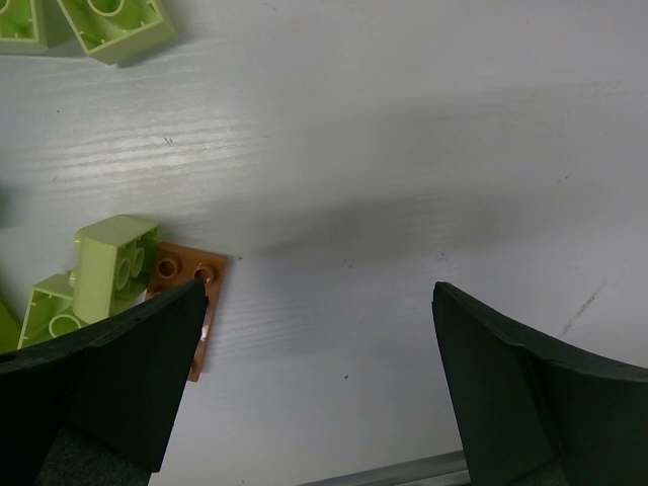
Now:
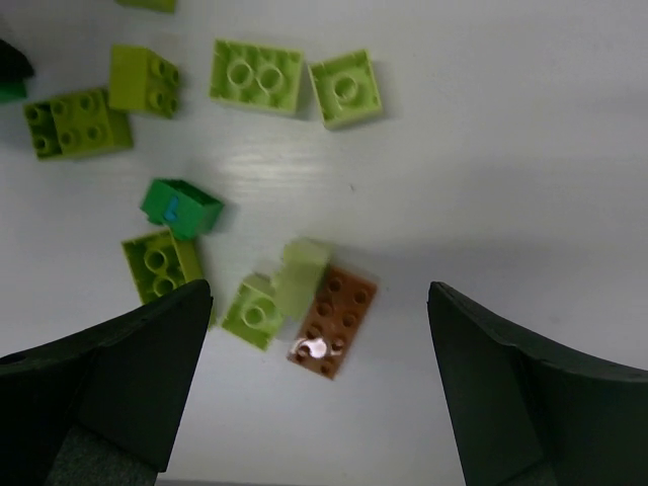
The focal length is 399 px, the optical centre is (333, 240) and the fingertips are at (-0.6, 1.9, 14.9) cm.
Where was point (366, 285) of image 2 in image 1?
[209, 259]
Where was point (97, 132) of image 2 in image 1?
out of view
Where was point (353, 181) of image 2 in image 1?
[168, 132]
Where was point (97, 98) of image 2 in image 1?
out of view
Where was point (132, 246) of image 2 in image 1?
out of view
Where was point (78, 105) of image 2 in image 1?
out of view
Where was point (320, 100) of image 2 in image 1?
[73, 19]
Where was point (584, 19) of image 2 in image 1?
out of view
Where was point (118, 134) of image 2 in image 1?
out of view
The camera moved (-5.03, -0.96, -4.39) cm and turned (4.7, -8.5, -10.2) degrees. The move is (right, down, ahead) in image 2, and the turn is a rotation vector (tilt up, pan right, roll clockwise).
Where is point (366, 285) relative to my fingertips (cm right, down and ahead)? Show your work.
Match in image 1: (209, 259)
Lens distortion: small
Corrected for the turn = (209, 259) rotated by (-4.7, 8.5, 10.2) degrees = (267, 274)
Shift in x = 267 - 366 = -99 px
Pixels from centre = 267 - 333 = -66 px
Depth = (focal length * move right - pixels from centre * move ahead) / shift = (399 * (-5.03) - (-66) * (-4.39)) / (-99) = (-2006.97 - 289.74) / (-99) = -2296.71 / (-99) = 23.2 cm
Right of the camera = (x - centre x) * depth / focal length = (366 - 333) * 23.2 / 399 = 1.9 cm
Down from the camera = (y - centre y) * depth / focal length = (285 - 240) * 23.2 / 399 = 2.6 cm
From the fingertips = (right, down, depth) - fingertips = (1.9, 2.6, 23.2) - (-0.6, 1.9, 14.9) = (2.5, 0.7, 8.3) cm
Between the fingers? no
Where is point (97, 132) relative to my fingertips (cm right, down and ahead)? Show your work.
Match in image 1: out of view, so can't triangulate
Depth ≈ 21.6 cm
Right of the camera = (x - centre x) * depth / focal length = (97 - 333) * 21.6 / 399 = -12.8 cm
Down from the camera = (y - centre y) * depth / focal length = (132 - 240) * 21.6 / 399 = -5.8 cm
From the fingertips = (right, down, depth) - fingertips = (-12.8, -5.8, 21.6) - (-0.6, 1.9, 14.9) = (-12.2, -7.7, 6.7) cm
Between the fingers? no
